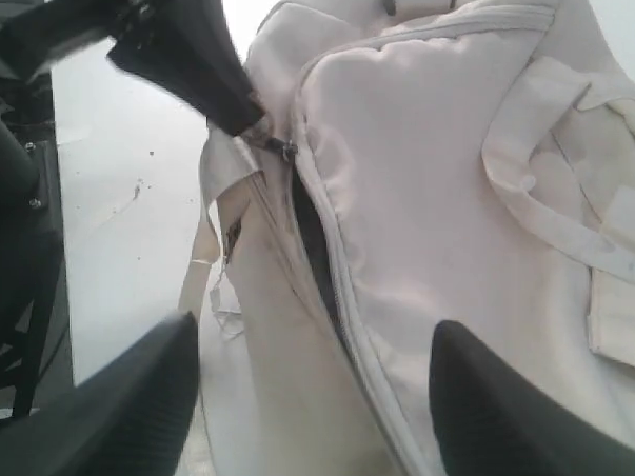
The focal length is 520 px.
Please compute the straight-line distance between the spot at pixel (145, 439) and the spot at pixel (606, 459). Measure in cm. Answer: roughly 6.9 centimeters
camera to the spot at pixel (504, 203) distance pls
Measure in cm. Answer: roughly 35.0 centimeters
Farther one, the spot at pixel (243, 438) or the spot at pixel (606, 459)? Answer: the spot at pixel (243, 438)
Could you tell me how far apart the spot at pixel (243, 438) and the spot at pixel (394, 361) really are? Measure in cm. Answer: roughly 16.0 centimeters
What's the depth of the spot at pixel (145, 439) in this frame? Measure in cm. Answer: roughly 8.8 centimeters
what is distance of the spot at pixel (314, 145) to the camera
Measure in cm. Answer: roughly 29.3 centimeters
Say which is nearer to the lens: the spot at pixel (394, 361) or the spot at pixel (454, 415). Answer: the spot at pixel (454, 415)
